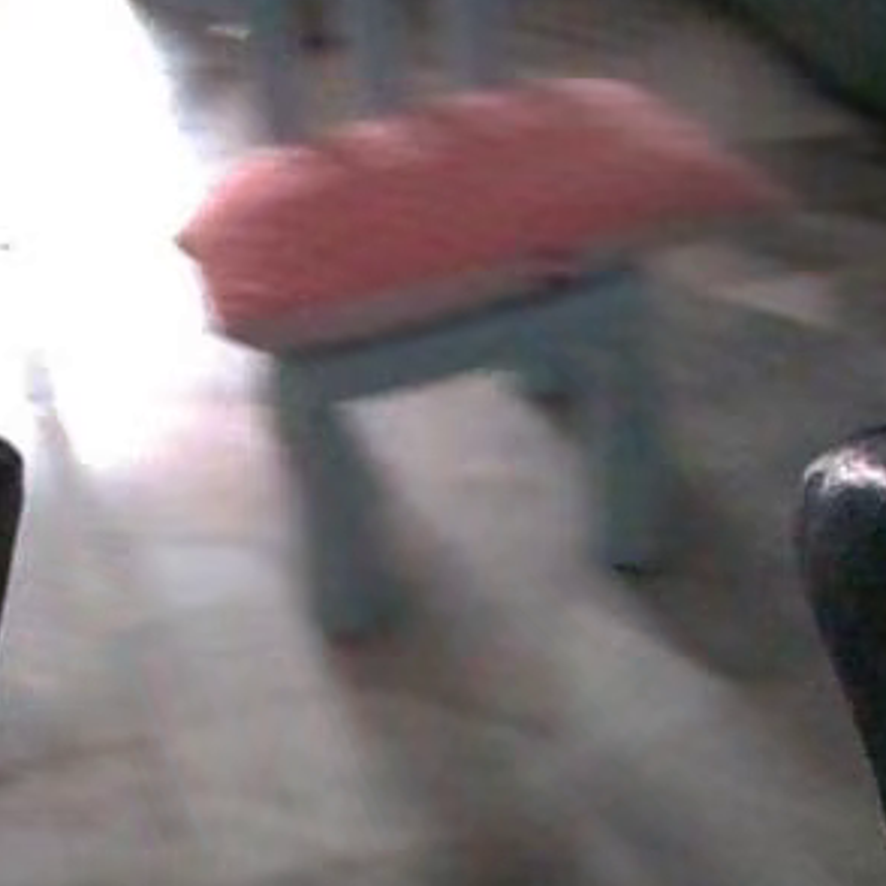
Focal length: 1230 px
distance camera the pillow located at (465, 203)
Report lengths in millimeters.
893 millimeters
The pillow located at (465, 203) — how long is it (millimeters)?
390 millimeters
